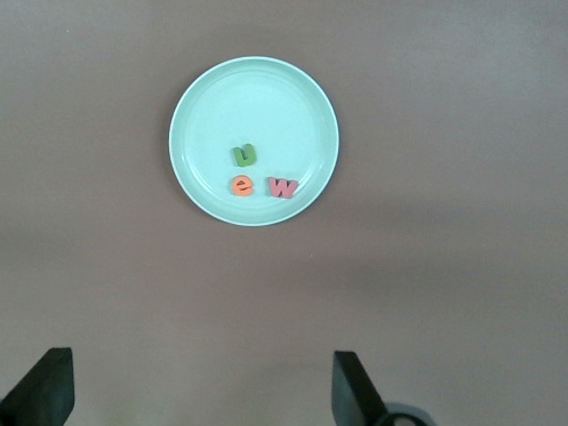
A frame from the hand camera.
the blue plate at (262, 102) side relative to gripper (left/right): right
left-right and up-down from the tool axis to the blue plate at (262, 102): right: 0.05 metres, up: 0.13 metres
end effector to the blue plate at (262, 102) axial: 0.37 metres
